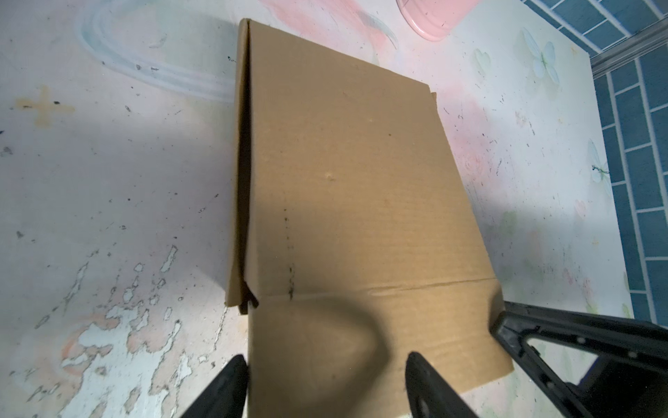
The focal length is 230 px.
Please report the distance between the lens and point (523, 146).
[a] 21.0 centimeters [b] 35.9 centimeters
[b] 35.9 centimeters
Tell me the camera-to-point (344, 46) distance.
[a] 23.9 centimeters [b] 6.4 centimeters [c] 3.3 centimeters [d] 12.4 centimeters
[a] 23.9 centimeters
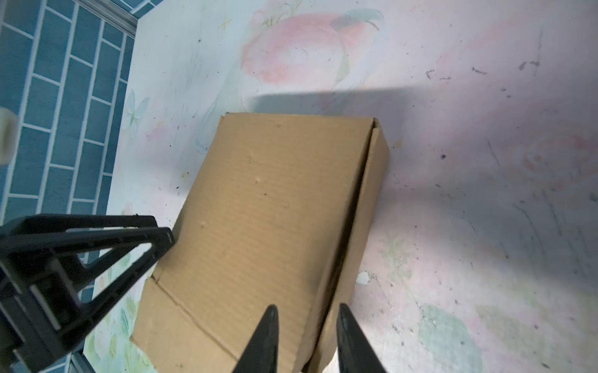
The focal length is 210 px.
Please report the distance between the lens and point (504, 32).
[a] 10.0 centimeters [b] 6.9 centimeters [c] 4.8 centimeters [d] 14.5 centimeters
[d] 14.5 centimeters
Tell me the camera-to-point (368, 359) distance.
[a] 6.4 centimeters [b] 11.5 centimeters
[a] 6.4 centimeters
